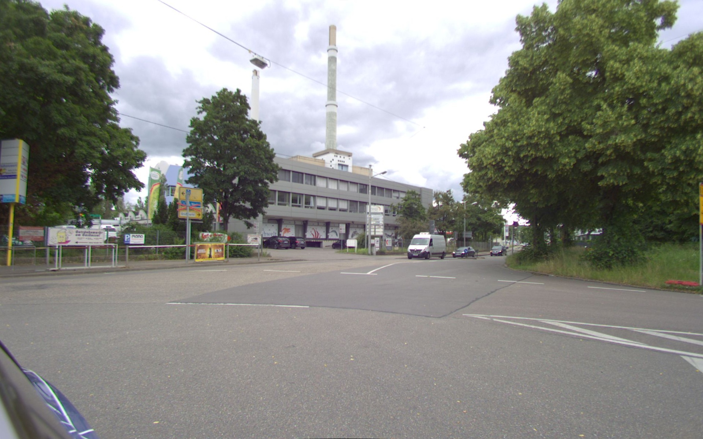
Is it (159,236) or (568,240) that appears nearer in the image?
(159,236)

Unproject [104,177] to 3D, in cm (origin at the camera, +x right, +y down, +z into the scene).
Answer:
(-1324, -219, 1998)

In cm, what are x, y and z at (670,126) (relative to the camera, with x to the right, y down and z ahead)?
(1140, -315, 1284)

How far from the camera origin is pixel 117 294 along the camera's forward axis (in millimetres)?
8619

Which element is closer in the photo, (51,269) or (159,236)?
(51,269)

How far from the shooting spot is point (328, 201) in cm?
5885

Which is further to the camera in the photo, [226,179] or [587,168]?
[226,179]

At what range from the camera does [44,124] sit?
16.4 m

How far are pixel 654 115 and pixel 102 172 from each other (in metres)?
27.5

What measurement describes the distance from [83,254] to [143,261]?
2.67 metres

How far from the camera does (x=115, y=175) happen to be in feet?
59.6

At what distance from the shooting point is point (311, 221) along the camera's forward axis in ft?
192

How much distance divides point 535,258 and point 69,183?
30416mm

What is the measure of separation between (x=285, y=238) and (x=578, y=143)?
37.3m

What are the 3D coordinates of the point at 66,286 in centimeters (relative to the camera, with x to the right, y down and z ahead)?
(-744, 176, 970)

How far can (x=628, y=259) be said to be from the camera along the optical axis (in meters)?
15.4

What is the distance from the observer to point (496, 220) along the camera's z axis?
7153cm

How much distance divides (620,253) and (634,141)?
4974 mm

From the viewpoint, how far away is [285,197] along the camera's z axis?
5361 centimetres

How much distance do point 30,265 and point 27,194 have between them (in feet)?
14.8

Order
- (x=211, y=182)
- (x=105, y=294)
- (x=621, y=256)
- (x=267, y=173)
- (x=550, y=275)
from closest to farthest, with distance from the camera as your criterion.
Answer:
(x=105, y=294)
(x=621, y=256)
(x=550, y=275)
(x=211, y=182)
(x=267, y=173)

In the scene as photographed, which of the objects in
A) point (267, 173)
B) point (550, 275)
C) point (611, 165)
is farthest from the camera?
point (267, 173)

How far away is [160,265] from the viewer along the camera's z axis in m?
17.4
